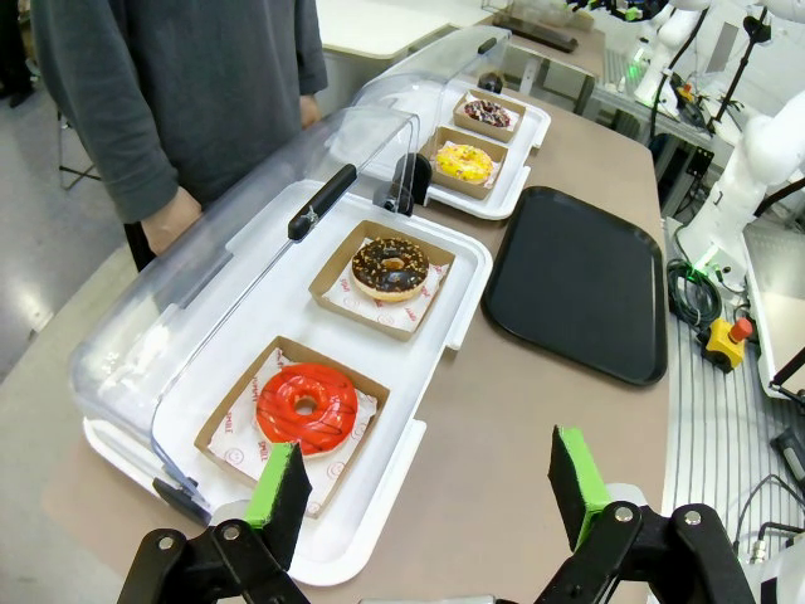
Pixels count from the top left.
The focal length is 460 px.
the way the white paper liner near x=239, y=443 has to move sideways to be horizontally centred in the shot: right.
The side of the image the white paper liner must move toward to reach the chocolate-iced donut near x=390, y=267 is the right.
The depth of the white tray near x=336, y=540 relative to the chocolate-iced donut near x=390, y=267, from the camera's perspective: closer.
